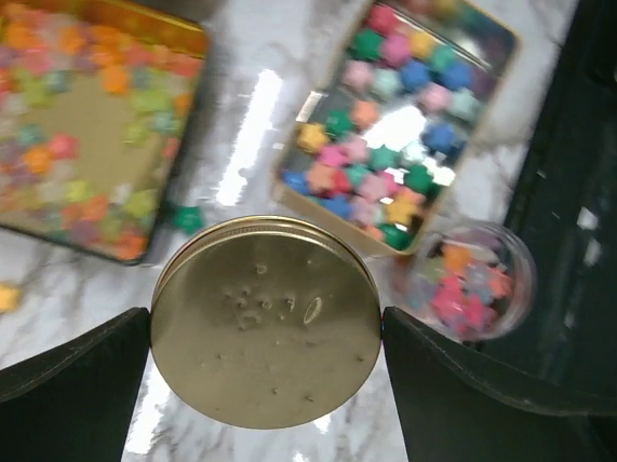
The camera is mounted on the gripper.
Question: Passing an item from the spot of the gold round lid seen at column 267, row 321 to the spot of the orange star seen at column 363, row 113, which image direction does it move: right or left?
Answer: right

Question: If the gold round lid seen at column 267, row 321 tows the pink candy seen at column 394, row 48 behind it, which way is the pair heading in the image, left or right?
Answer: left

Question: If you scatter-plot the objects' pixel coordinates on matplotlib's default y-up axes without inverting them, which of the gold round lid seen at column 267, row 321 or the pink candy seen at column 394, row 48 is plotted higher?
Answer: the gold round lid

